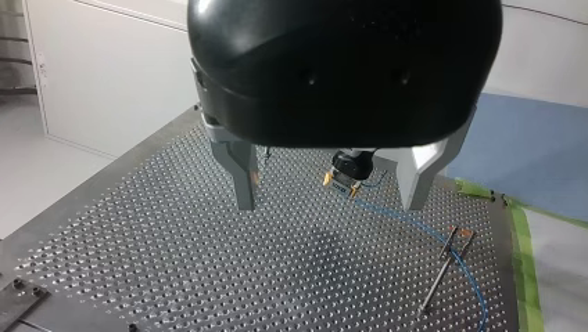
Q1. Which is further into the scene, the thin post located at (439,277) or point (572,238)?
A1. point (572,238)

Q2. Which is further into the scene, point (147,225) or point (8,51)?
A2. point (8,51)

Q3. Which is further into the scene, point (559,50) or point (42,66)?
A3. point (42,66)

Q4. Depth reading at point (541,258)?
A4. around 0.843m

Q5. Please estimate how far point (42,66) lies from the thin post located at (439,277).
A5. around 1.850m

Q6. Taking depth into account, what's the distance between point (572,238) and point (435,235)?
A6. around 0.348m

Q7. Depth estimate for point (435,235), please.
A7. around 0.837m

